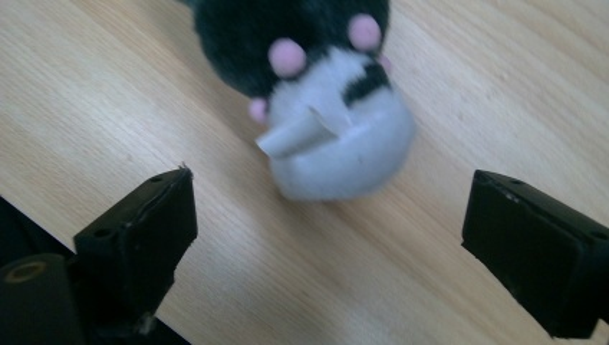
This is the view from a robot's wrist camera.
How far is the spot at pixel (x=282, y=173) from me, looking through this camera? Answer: 10.1 cm
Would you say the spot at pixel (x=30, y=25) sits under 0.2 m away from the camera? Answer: yes
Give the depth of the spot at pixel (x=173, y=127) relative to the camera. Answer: 14.3 cm
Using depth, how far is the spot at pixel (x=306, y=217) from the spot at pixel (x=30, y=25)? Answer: 15.3 cm
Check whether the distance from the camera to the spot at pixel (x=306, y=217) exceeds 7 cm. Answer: yes
